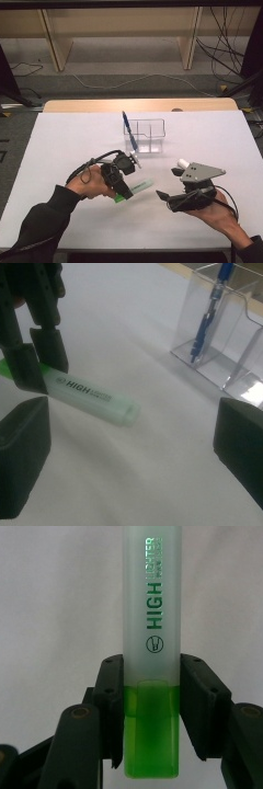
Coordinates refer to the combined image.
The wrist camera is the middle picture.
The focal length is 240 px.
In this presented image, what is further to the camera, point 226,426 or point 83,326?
point 83,326

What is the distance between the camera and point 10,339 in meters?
0.14

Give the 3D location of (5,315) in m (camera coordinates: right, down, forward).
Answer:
(-0.072, -0.046, 0.130)

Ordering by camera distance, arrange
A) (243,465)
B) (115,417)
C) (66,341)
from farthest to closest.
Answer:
(66,341) → (115,417) → (243,465)

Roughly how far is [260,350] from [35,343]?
19.7 centimetres

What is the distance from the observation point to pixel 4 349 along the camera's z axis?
0.14 metres

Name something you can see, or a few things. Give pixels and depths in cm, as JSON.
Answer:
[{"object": "pen", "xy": [209, 312], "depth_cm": 24.6}, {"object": "highlighter", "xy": [94, 398], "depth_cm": 17.2}]

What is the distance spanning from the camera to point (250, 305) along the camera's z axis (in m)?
0.27

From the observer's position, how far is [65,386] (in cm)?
17.6

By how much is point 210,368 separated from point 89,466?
0.17 metres

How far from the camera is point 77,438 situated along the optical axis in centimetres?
21.5

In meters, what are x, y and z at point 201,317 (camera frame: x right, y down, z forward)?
(0.072, -0.081, 0.256)

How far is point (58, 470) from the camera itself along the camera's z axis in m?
0.19

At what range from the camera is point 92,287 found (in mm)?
414

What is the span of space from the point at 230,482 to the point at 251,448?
145mm

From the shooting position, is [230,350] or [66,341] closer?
[230,350]

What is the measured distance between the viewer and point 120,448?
0.21m

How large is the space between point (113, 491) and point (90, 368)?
5.67 inches
